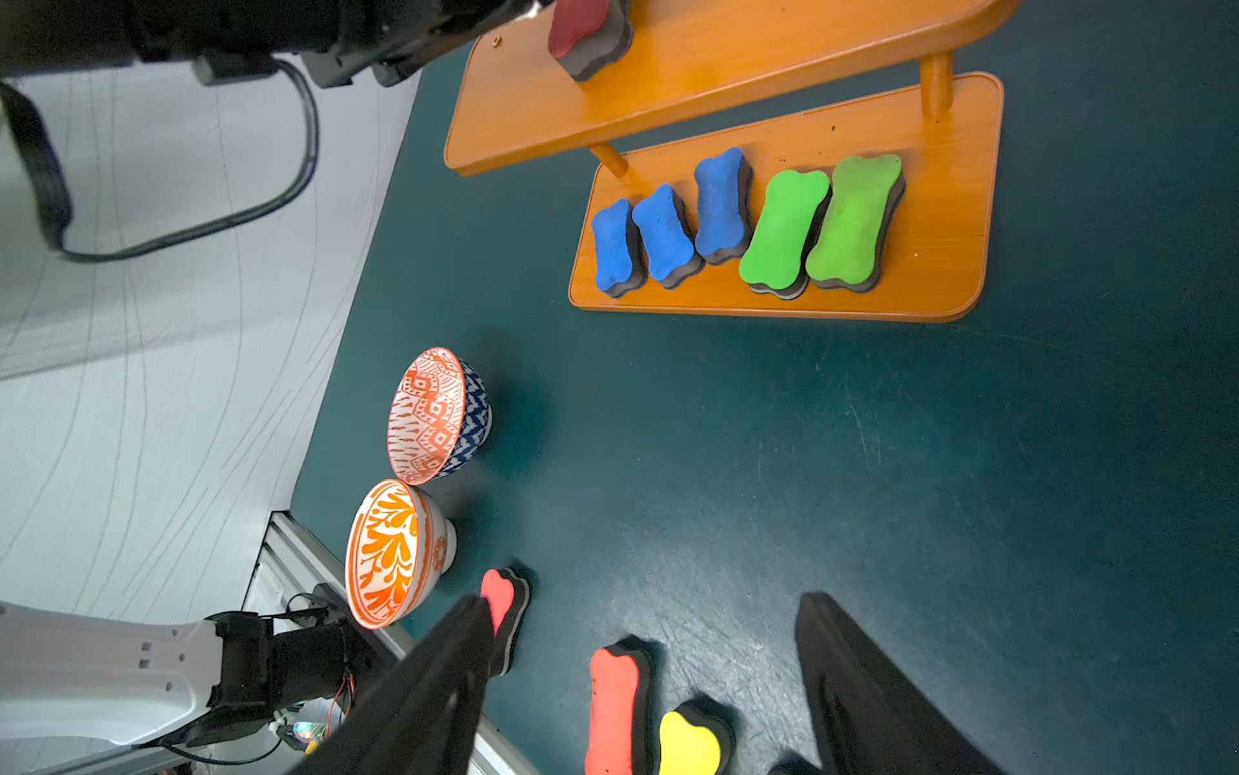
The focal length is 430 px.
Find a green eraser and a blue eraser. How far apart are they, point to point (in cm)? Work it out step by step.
Green eraser: pixel (845, 256), depth ~ 24.6 cm
Blue eraser: pixel (677, 262), depth ~ 31.1 cm
Difference across the image ~ 8.8 cm
Depth difference = 31.1 - 24.6 = 6.5 cm
Total distance = sqrt(difference across the image**2 + depth difference**2) = sqrt(8.8**2 + 6.5**2) = 10.9 cm
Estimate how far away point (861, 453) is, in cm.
24.5
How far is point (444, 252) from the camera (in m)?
0.552
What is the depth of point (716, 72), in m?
0.180
